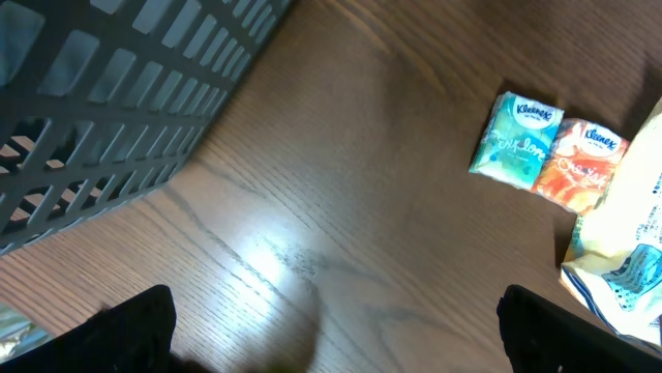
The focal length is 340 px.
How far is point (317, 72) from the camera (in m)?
0.32
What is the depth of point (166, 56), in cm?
16.6
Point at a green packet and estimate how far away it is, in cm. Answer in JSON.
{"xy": [24, 336], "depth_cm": 36.7}
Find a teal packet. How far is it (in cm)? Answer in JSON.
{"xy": [524, 120], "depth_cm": 28.4}
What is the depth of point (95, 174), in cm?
18.3
